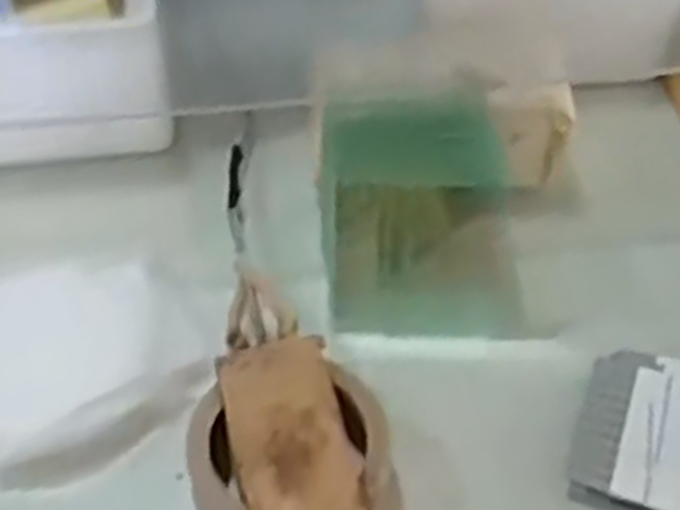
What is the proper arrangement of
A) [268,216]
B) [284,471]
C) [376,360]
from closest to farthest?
[284,471] → [376,360] → [268,216]

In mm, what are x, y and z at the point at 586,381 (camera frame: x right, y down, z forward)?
(126, 64, 533)

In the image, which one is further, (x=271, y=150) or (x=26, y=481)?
(x=271, y=150)

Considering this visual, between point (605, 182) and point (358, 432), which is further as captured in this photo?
point (605, 182)

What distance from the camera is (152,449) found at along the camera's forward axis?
51.4cm

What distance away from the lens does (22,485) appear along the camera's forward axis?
0.51 metres

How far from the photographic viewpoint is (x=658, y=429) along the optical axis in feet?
1.69

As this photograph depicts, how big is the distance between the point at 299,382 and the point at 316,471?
45 millimetres

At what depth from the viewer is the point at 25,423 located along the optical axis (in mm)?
523

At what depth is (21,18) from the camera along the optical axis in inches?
22.69

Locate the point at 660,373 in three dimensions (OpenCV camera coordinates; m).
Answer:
(0.166, 0.061, 0.540)

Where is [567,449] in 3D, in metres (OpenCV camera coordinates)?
(0.112, 0.095, 0.514)

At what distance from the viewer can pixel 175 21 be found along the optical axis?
68.9 centimetres

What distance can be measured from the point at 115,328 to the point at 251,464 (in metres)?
0.12

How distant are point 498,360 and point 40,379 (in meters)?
0.23

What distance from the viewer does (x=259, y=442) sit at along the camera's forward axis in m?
0.48

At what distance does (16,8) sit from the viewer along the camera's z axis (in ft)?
1.90

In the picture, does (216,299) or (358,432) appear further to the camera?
(216,299)

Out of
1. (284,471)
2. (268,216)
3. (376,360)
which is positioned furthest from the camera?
(268,216)

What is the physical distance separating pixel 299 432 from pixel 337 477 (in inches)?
1.09

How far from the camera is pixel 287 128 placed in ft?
2.13

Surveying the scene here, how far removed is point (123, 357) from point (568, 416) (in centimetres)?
22.7

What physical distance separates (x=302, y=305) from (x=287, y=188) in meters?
0.09
